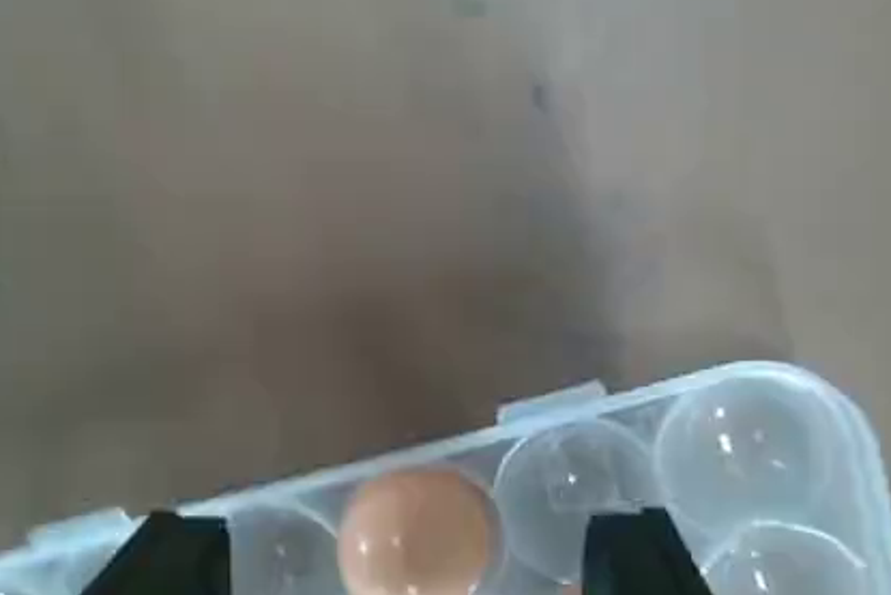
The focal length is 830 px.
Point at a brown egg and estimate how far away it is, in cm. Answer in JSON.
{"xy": [413, 546], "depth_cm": 22.2}
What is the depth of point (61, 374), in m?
0.27
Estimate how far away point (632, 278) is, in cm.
25.6
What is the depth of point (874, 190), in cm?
24.8
